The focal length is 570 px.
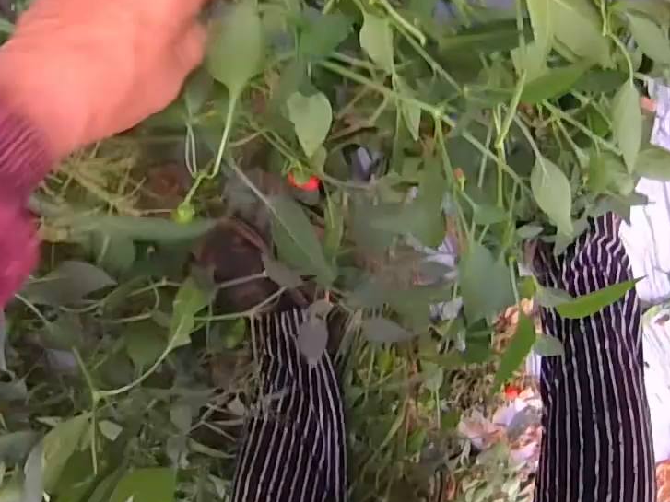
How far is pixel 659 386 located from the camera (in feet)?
2.334

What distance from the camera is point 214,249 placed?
2.069 ft

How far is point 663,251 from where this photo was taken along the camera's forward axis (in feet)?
1.938

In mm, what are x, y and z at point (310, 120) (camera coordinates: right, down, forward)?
(-13, -81, 349)

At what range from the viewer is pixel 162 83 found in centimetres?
21.9

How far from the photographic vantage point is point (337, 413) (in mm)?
554

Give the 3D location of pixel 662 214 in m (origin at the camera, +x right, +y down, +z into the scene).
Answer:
(0.368, -0.045, 0.556)

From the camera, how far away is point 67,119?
18.5 cm

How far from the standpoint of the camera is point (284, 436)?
0.532m

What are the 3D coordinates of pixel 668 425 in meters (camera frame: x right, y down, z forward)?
(0.560, 0.263, 0.782)

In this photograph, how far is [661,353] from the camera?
67.8 centimetres

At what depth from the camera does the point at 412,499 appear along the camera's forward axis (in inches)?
20.65
